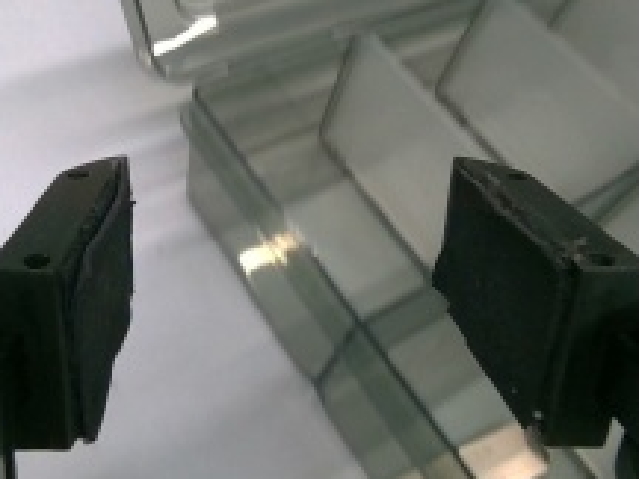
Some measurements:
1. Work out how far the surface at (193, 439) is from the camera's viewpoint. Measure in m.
Roughly 0.143 m from the viewpoint.
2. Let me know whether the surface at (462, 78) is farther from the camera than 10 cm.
yes
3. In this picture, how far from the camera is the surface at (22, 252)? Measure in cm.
About 7.3 cm.
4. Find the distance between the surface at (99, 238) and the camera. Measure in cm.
About 8.2 cm.
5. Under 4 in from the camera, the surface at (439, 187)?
no
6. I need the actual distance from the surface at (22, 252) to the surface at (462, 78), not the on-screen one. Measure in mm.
Around 161 mm, point to point.
